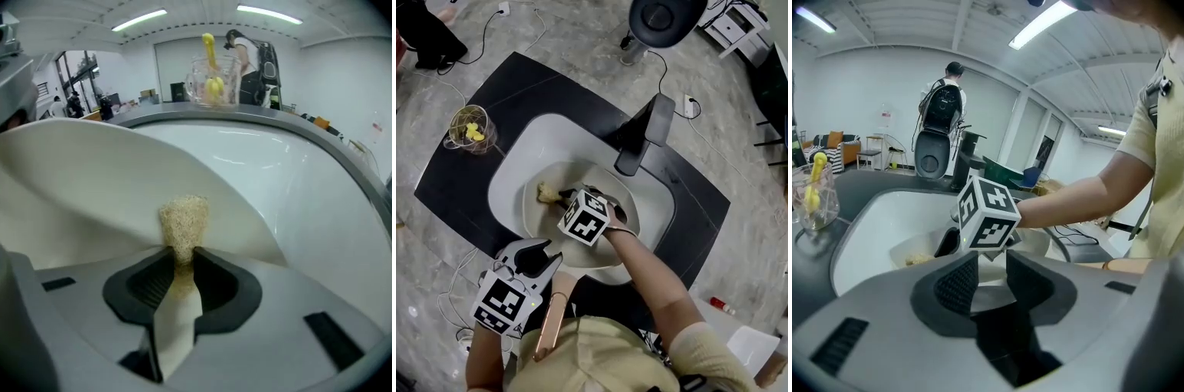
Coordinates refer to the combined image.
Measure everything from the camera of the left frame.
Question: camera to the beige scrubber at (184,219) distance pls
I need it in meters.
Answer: 0.10 m

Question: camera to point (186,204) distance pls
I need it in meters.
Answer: 0.11 m

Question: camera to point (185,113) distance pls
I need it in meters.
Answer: 0.15 m

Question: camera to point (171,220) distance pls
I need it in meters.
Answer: 0.10 m

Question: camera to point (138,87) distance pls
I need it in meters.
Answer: 2.81 m

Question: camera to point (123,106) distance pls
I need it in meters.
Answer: 2.76 m

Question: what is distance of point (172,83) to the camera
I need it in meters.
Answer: 2.46 m

